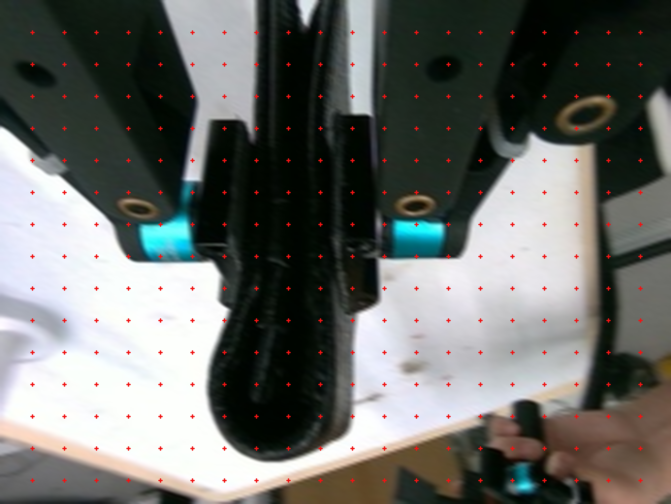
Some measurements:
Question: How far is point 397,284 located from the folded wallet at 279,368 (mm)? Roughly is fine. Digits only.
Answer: 263

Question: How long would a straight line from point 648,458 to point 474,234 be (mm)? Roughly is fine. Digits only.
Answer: 215

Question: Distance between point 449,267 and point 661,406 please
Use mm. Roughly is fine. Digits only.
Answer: 211

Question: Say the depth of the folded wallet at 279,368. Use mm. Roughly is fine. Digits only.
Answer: 85

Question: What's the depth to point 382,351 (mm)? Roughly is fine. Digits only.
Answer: 411

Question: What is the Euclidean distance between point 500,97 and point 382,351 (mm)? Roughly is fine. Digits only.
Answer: 361

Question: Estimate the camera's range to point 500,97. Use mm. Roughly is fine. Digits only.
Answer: 69

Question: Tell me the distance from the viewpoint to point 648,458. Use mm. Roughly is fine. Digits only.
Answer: 332

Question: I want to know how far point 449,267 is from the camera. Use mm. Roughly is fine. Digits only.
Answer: 337

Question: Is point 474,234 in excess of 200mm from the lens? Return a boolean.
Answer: True

